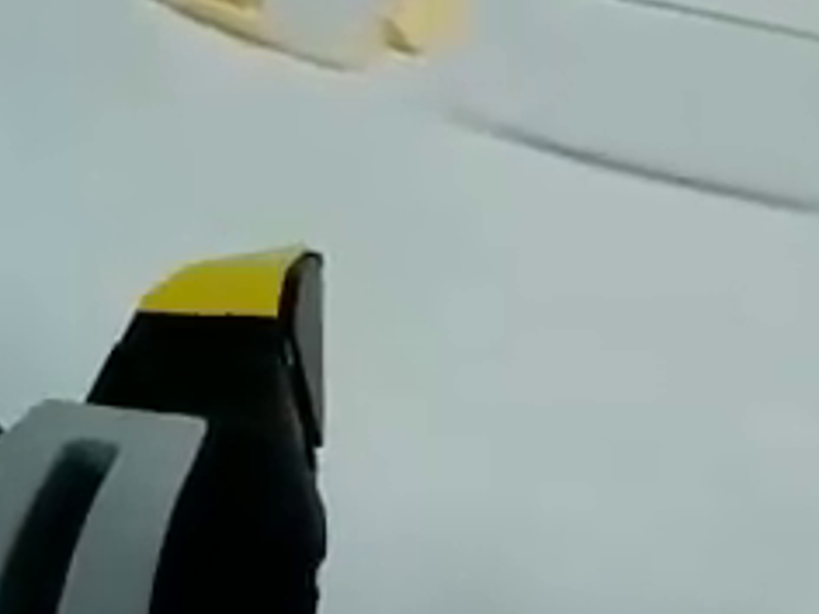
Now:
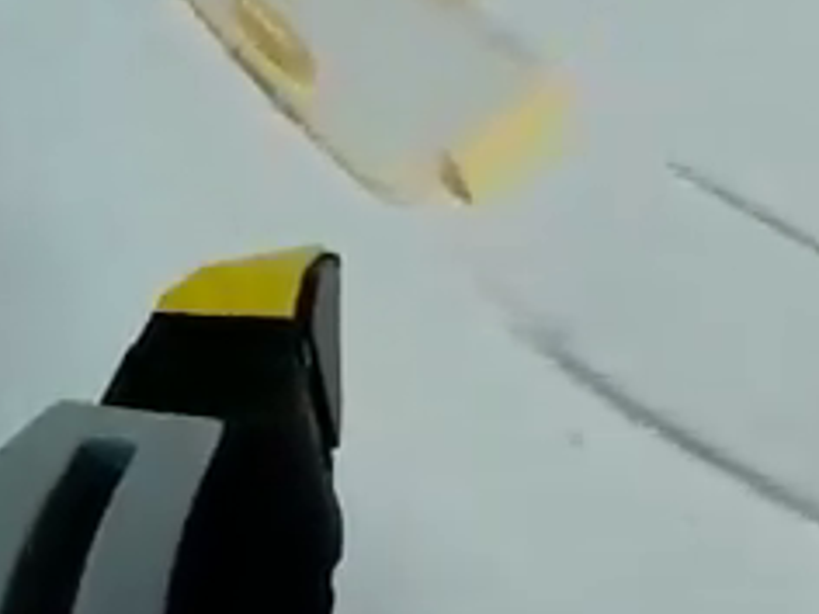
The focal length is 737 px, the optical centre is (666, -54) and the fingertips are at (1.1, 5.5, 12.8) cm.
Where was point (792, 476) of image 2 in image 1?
[742, 179]
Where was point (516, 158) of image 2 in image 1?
[444, 14]
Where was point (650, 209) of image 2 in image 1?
[570, 23]
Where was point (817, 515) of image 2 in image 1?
[768, 200]
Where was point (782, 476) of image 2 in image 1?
[732, 180]
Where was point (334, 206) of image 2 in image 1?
[300, 90]
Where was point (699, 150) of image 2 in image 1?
out of view
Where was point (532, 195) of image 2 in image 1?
[467, 37]
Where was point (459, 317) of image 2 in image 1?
[420, 132]
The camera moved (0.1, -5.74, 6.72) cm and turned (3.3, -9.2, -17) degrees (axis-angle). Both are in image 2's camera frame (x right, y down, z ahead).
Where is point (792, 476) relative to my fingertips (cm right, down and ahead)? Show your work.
In image 1: (742, 179)
Lens distortion: too large to triangulate
Estimated depth ≈ 19.4 cm
Right of the camera ≈ 4.2 cm
Down from the camera ≈ 17.5 cm
Offset = (right, down, depth) - fingertips = (4.2, 17.5, 19.4) - (1.1, 5.5, 12.8) = (3.1, 12.0, 6.6) cm
Between the fingers? no
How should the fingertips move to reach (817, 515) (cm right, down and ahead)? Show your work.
In image 1: (768, 200)
Lens distortion: too large to triangulate
Estimated depth ≈ 18.3 cm
Right of the camera ≈ 4.9 cm
Down from the camera ≈ 18.5 cm
Offset = (right, down, depth) - fingertips = (4.9, 18.5, 18.3) - (1.1, 5.5, 12.8) = (3.8, 13.0, 5.5) cm
Between the fingers? no
